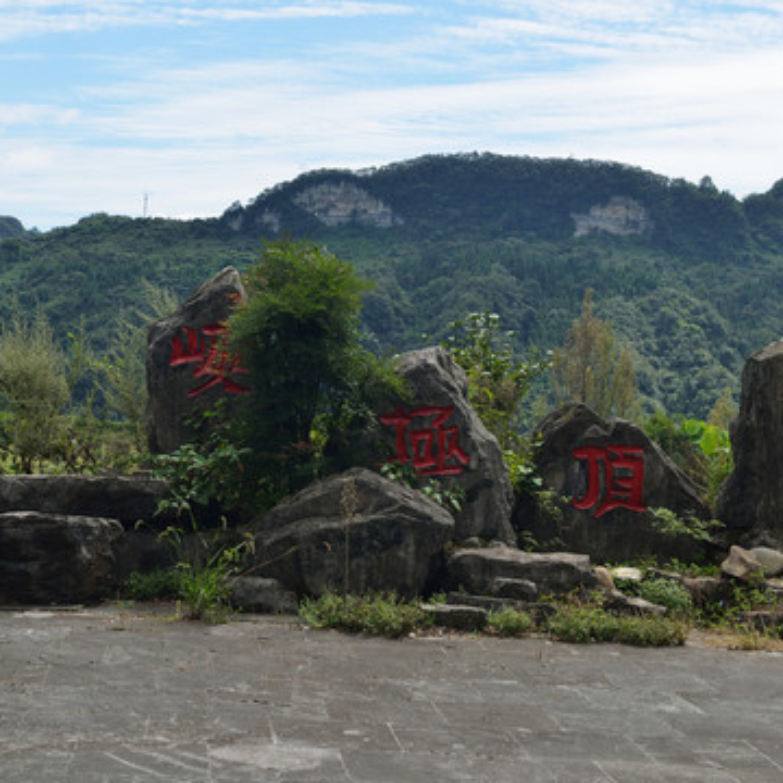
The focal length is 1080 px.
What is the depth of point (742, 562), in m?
8.250
